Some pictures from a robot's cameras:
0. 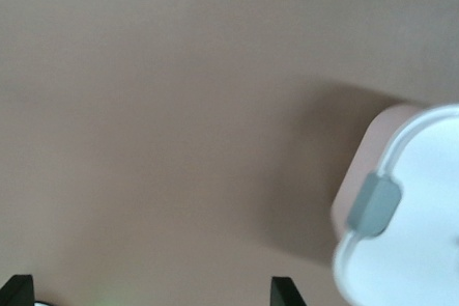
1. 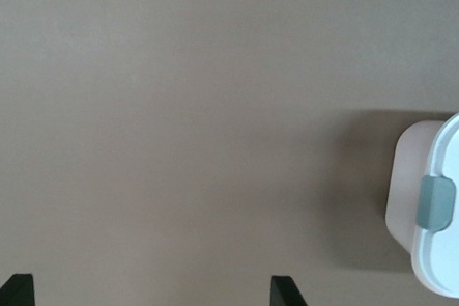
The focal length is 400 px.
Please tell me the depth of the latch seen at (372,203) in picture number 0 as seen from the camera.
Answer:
38.6 centimeters.
